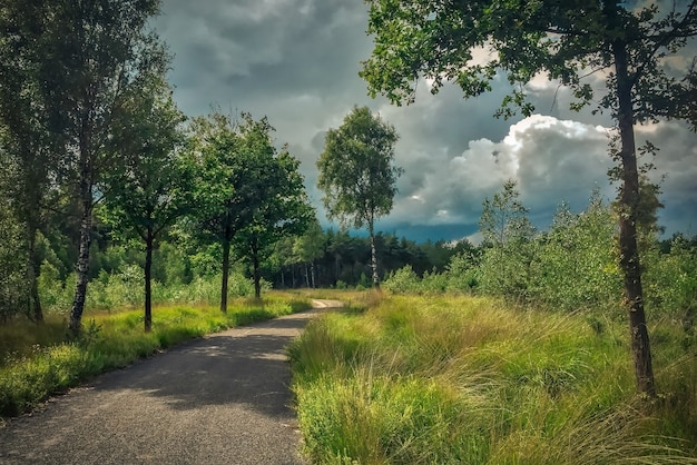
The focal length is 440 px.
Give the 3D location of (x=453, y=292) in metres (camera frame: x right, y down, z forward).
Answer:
(6.54, 3.70, 27.12)

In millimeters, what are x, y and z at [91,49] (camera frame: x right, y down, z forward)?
(-8828, -6300, 15016)

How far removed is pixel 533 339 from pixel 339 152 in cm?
3110

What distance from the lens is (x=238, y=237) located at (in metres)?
26.0

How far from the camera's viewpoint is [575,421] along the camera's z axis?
500 centimetres

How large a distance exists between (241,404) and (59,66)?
1300 centimetres

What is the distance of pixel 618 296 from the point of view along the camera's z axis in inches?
410

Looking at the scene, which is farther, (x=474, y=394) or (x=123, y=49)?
(x=123, y=49)

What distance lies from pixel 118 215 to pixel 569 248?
1811 centimetres

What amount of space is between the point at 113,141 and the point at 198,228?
9658mm

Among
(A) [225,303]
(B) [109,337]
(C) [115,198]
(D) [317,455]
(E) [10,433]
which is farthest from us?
(A) [225,303]

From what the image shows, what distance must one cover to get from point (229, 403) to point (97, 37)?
45.5ft

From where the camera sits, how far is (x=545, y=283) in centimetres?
1513

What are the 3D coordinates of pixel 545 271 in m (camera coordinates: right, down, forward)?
(7.41, 1.49, 16.45)

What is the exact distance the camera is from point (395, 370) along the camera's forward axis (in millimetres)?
7379

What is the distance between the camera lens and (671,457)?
4.30 meters

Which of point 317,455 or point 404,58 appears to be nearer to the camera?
point 317,455

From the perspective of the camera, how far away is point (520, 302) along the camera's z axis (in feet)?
52.3

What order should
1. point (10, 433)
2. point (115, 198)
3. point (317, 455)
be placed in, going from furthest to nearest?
point (115, 198), point (10, 433), point (317, 455)

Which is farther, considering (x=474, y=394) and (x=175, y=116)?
(x=175, y=116)

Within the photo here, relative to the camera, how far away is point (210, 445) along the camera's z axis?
5.84m

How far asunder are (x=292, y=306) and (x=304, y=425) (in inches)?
1100

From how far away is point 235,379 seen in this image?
32.2ft
